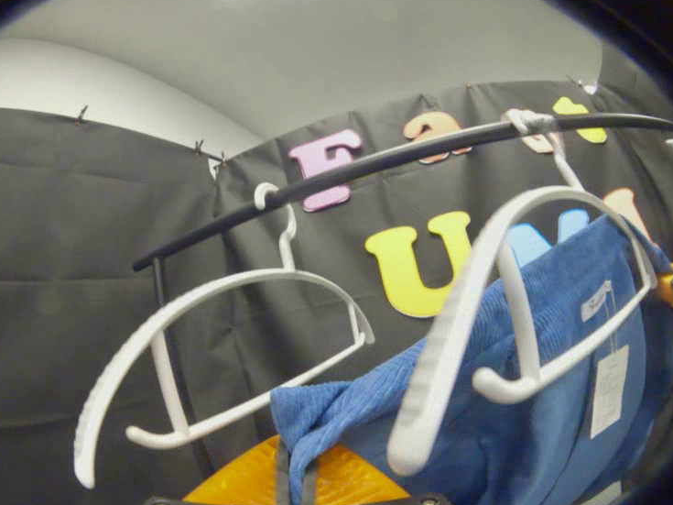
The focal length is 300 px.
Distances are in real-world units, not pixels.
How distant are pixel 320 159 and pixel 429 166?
0.379 meters

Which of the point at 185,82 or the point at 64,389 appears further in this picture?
the point at 185,82

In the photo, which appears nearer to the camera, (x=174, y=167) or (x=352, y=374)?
(x=352, y=374)

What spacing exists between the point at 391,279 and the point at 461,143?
59.4 centimetres

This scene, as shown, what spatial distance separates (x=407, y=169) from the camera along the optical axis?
0.900 m

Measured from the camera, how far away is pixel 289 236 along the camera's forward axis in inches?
10.51

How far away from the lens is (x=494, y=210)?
0.769 m

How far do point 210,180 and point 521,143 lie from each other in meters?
1.215

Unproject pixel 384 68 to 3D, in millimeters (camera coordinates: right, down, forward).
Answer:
(465, -1763, 1983)

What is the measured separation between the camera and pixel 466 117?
2.978 feet

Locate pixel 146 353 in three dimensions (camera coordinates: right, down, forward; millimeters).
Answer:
(-477, 284, 587)

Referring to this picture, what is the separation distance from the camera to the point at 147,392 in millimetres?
532

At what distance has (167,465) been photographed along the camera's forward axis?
0.451 m

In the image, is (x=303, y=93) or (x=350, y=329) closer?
(x=350, y=329)

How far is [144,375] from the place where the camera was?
0.550 metres

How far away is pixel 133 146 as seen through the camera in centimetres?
84.0

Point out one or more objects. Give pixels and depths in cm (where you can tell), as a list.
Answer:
- black rail [405,155]: 21.8 cm
- paper tag [608,389]
- empty white hanger [222,353]
- blue garment [551,433]

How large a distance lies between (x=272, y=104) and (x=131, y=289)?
7.587ft
